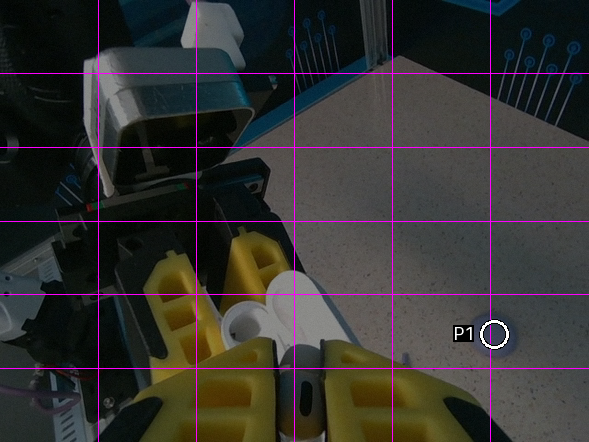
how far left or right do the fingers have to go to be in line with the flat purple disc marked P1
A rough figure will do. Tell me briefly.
Something like 22 cm to the right.
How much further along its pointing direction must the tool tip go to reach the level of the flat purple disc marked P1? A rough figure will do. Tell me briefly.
About 24 cm along the axis.
